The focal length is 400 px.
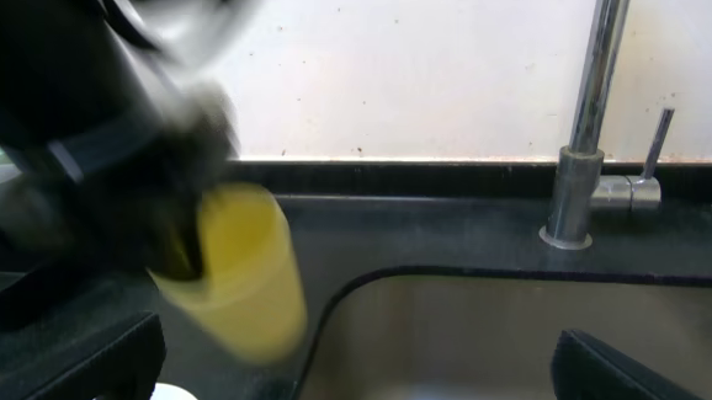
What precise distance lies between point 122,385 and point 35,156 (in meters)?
0.11

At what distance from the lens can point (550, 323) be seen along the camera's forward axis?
0.31 m

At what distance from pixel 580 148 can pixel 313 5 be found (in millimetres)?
304

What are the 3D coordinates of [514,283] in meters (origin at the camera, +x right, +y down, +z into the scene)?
(0.140, 0.074, 0.356)

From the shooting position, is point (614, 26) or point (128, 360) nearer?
point (128, 360)

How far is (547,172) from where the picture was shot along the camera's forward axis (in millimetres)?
457

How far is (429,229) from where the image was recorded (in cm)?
42.8

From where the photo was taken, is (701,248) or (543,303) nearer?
(543,303)

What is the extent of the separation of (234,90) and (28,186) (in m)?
0.35

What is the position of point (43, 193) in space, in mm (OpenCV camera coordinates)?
(-124, -2, 160)

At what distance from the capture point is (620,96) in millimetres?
428

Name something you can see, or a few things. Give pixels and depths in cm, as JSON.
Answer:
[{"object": "yellow cup", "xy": [246, 277], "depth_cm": 22.6}, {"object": "faucet", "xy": [577, 160], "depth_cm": 35.2}]

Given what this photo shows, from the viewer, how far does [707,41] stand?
0.39m

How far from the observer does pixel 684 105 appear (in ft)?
1.39

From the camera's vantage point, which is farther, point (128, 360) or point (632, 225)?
point (632, 225)

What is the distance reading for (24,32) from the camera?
0.437 ft

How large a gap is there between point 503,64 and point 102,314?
456 mm

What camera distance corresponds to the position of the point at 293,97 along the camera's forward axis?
481 millimetres
